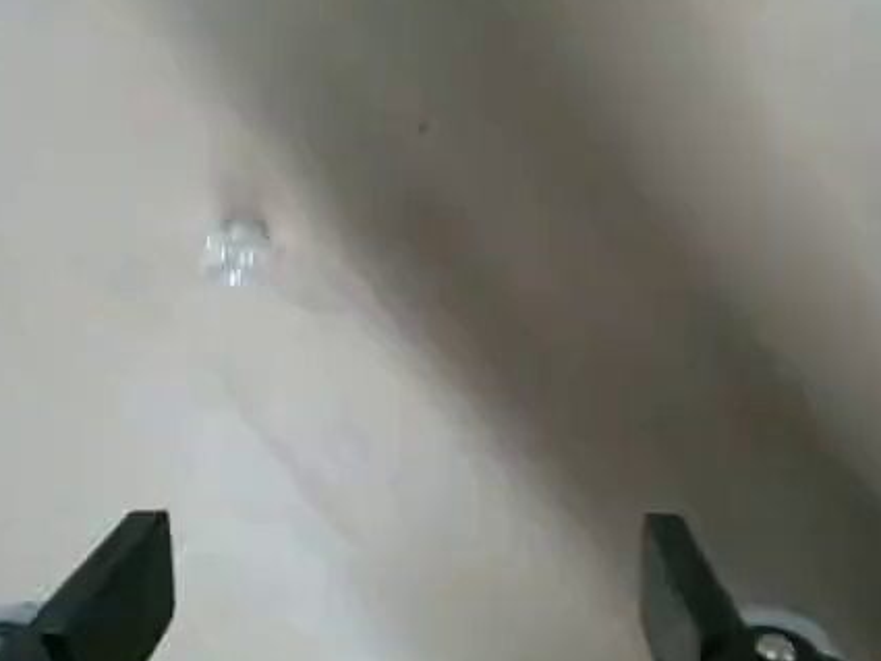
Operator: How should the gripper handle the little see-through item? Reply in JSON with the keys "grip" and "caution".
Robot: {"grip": "close the jaws gently around its sides", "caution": "it is small and might be fragile, so avoid squeezing hard"}
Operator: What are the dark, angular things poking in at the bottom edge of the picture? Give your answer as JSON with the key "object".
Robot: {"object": "gripper fingers"}
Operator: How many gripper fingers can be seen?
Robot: Two fingers
Operator: to reach the spot at (237, 253) the gripper should move how much each direction in its frame
Robot: Left 12.3 cm, up 1.7 cm, forward 31.1 cm
